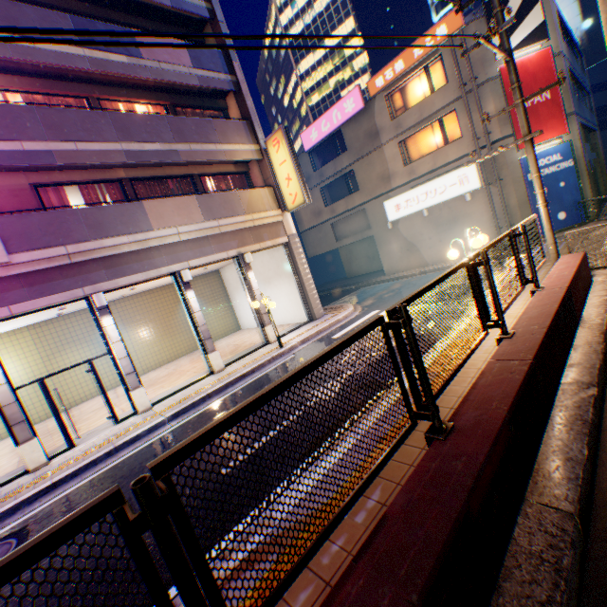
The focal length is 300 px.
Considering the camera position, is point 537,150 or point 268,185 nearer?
point 268,185

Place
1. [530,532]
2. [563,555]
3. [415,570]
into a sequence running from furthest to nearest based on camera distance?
[530,532] > [563,555] > [415,570]

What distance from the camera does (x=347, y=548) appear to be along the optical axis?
10.5 feet

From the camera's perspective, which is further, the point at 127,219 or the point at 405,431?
the point at 127,219

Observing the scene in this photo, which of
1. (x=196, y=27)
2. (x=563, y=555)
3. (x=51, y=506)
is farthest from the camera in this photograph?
(x=196, y=27)

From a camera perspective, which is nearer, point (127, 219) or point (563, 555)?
point (563, 555)

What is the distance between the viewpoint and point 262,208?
46.2 feet

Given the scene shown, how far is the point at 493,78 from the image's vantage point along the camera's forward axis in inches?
617

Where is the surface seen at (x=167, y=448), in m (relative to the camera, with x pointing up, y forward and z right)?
(-3.56, 7.47, -3.35)

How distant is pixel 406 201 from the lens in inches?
805

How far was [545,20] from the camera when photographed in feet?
49.9

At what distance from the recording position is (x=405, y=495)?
7.77 ft

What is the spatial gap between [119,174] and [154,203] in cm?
221

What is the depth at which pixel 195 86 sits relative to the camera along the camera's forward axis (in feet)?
41.8

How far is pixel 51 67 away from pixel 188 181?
5367 mm

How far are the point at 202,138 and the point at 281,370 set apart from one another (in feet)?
32.7

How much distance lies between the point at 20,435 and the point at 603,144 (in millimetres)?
70482

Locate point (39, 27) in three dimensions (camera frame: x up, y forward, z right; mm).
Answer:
(8597, 9438, -8214)

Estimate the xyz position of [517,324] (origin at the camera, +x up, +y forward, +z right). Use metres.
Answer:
(-0.33, 4.68, 3.29)

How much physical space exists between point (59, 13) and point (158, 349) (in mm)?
14341

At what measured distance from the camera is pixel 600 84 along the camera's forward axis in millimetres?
45000

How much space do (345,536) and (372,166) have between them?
22.4 m

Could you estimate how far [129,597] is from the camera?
376 centimetres
